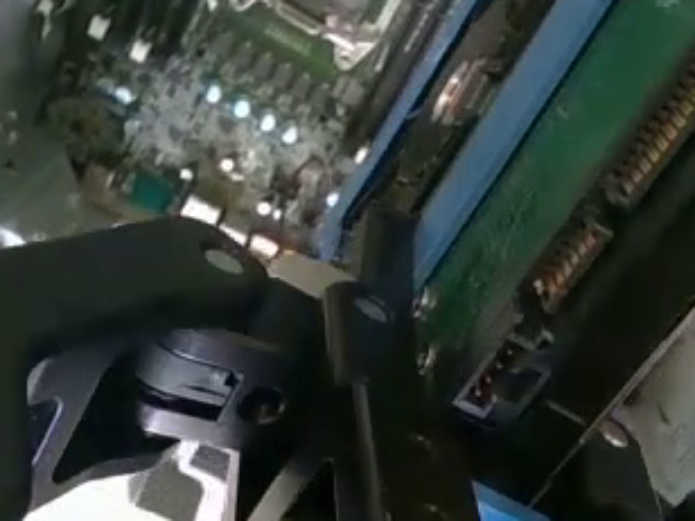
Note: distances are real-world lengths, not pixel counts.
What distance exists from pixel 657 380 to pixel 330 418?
0.387 m

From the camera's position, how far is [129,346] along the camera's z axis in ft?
0.319

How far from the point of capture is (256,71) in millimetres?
455

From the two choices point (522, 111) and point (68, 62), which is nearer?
point (522, 111)

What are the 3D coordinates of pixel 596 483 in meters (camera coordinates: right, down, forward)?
(0.032, 0.029, 0.112)

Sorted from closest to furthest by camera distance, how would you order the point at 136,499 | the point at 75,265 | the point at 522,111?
the point at 75,265 → the point at 522,111 → the point at 136,499

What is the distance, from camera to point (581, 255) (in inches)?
4.37

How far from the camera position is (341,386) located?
9.9 centimetres

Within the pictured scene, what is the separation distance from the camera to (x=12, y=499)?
0.069 meters

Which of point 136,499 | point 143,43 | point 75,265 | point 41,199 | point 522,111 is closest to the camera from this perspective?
point 75,265

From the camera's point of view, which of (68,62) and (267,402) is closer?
(267,402)

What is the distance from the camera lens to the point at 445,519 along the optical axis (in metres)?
0.083

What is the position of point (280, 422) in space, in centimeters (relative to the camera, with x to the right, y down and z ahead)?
(-0.8, 2.0, 11.1)

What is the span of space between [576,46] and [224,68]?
35.0 cm

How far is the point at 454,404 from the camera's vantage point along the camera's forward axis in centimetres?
11.9

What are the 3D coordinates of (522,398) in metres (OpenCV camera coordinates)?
(0.023, 0.018, 0.116)

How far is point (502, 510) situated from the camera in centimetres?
11.2

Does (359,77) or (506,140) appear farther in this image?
(359,77)

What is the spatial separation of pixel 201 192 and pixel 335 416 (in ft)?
1.301

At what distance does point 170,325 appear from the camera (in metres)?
0.100

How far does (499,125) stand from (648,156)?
3.8 centimetres

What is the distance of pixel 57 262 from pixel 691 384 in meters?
0.382
